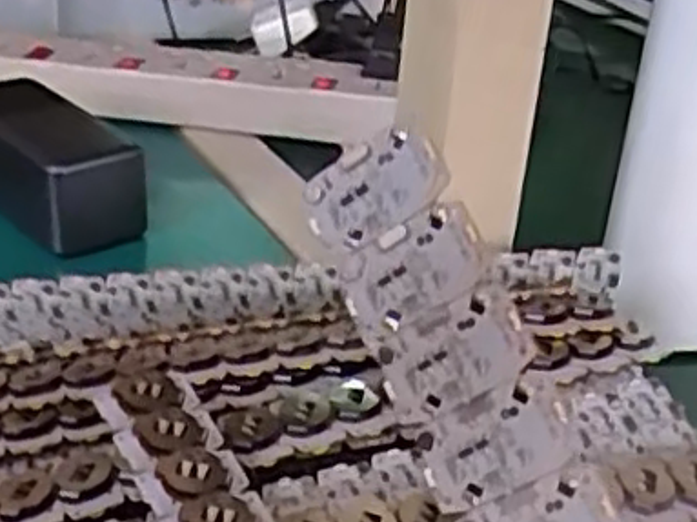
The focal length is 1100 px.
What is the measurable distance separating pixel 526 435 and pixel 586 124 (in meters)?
0.673

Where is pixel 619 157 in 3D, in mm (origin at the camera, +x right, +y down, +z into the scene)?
(198, -75, 820)

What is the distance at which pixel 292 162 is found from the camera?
0.675m

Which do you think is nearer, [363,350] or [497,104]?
[363,350]

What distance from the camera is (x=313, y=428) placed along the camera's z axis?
35.2 centimetres

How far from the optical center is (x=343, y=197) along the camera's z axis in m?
0.220

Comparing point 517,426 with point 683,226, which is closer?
point 517,426

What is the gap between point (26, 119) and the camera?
580mm

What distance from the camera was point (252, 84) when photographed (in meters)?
0.681

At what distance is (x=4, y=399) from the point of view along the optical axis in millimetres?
362

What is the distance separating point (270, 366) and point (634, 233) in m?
0.522

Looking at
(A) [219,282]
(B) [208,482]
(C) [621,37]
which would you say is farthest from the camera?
(C) [621,37]

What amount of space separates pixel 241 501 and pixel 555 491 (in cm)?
13.0

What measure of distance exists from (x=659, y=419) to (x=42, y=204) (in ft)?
1.018

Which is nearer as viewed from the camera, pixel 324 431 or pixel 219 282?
pixel 324 431

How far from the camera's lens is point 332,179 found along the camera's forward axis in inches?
8.73

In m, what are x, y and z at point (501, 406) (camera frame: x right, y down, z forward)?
(0.028, 0.027, 0.202)

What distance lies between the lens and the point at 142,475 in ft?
1.024

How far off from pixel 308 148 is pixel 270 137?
0.025m

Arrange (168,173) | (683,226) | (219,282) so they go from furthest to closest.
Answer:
(683,226), (168,173), (219,282)

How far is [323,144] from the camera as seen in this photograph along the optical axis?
2.198 ft

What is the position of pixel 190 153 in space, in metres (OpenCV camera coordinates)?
(-0.095, -0.065, 0.663)

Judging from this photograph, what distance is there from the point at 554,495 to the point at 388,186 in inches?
2.61
